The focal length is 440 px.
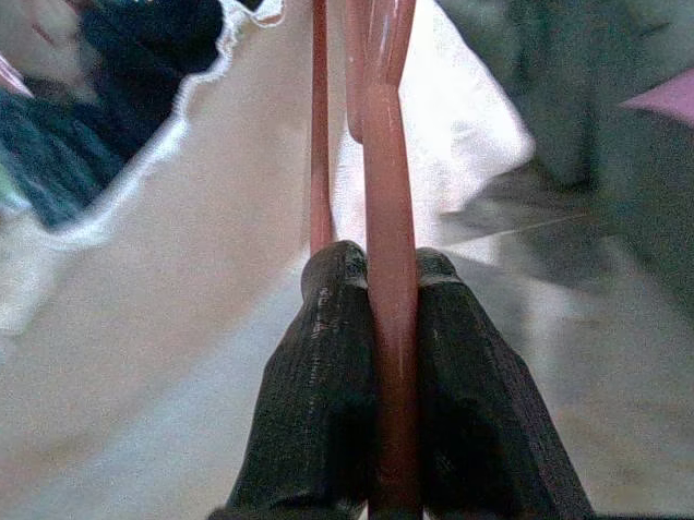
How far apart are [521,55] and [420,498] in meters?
1.038

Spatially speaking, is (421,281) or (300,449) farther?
(421,281)

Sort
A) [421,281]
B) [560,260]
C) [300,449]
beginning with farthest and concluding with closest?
[560,260] → [421,281] → [300,449]

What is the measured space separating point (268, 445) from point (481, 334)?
0.033 m

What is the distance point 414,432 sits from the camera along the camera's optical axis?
0.212 ft

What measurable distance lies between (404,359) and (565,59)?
0.961 metres

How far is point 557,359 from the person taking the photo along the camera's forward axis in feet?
2.646

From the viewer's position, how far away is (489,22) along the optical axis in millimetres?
974

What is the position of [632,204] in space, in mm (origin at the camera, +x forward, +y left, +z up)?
(798, -516, 101)

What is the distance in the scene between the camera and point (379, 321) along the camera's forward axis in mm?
69

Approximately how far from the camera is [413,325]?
2.73 inches

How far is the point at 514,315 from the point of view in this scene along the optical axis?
86.9cm

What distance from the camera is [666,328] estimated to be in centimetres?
79.5

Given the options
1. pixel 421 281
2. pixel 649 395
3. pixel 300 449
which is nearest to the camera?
pixel 300 449

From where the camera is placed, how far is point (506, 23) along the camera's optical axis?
91.4 centimetres

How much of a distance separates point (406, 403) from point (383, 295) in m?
0.017

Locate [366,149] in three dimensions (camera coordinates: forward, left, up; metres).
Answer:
(0.089, -0.004, 0.022)

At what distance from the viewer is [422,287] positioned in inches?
2.96

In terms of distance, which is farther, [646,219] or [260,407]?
[646,219]

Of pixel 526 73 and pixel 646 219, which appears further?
pixel 526 73

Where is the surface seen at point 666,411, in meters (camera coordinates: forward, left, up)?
(0.744, -0.534, -0.254)

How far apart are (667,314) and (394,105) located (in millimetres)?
924

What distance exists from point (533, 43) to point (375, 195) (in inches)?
38.76
